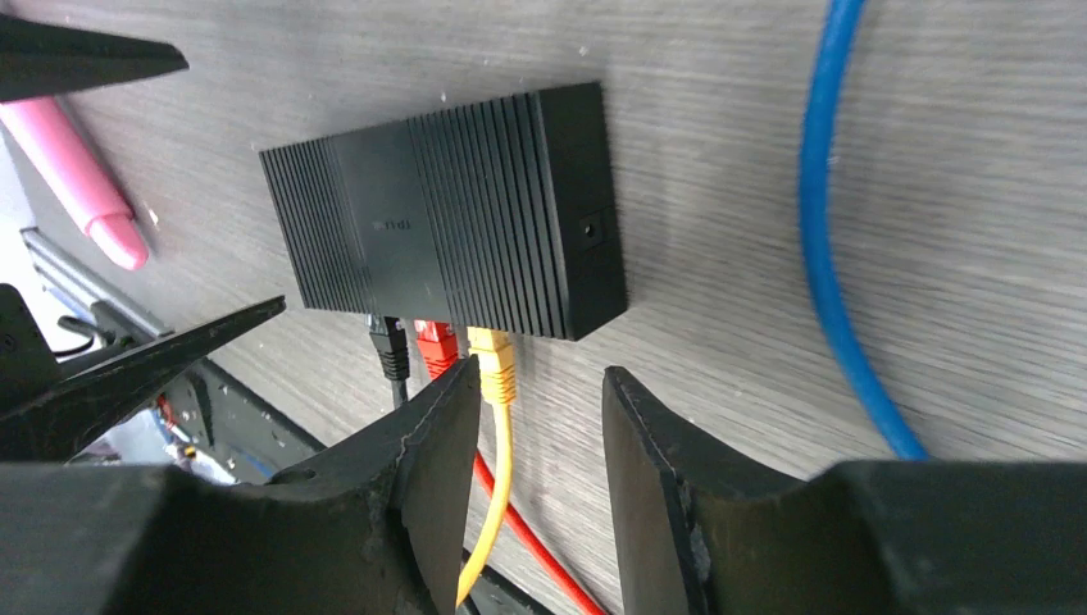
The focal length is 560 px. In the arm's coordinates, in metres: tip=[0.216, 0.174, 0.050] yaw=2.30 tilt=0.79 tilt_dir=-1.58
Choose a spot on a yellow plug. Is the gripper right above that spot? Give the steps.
Yellow plug: at (504, 393)
Spot straight below the gripper: (608, 327)
Gap right in the image ≈ -0.032 m
Gap up in the image ≈ -0.029 m
Image right, in the arm's axes = (cos(yaw), sin(yaw)) = (cos(2.30), sin(2.30)) = (-0.666, 0.746)
Image up, in the arm's axes = (-sin(yaw), cos(yaw)) = (-0.746, -0.666)
Move = gap right * image right + gap up * image up = -0.032 * (-0.666, 0.746) + (-0.029) * (-0.746, -0.666) = (0.043, -0.005) m
New position = tip + move = (0.216, 0.174) + (0.043, -0.005) = (0.259, 0.169) m
Length of the move = sqrt(0.043^2 + (-0.005)^2) = 0.043 m
Lined up (within 0.02 m)? 0.043 >= 0.02, so no
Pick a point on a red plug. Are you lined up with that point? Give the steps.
Red plug: at (436, 340)
Spot straight below the gripper: (608, 327)
Gap right in the image ≈ -0.063 m
Gap up in the image ≈ -0.017 m
Image right, in the arm's axes = (cos(yaw), sin(yaw)) = (cos(2.30), sin(2.30)) = (-0.666, 0.746)
Image up, in the arm's axes = (-sin(yaw), cos(yaw)) = (-0.746, -0.666)
Move = gap right * image right + gap up * image up = -0.063 * (-0.666, 0.746) + (-0.017) * (-0.746, -0.666) = (0.055, -0.036) m
New position = tip + move = (0.216, 0.174) + (0.055, -0.036) = (0.271, 0.138) m
Length of the move = sqrt(0.055^2 + (-0.036)^2) = 0.066 m
Lined up (within 0.02 m)? 0.066 >= 0.02, so no
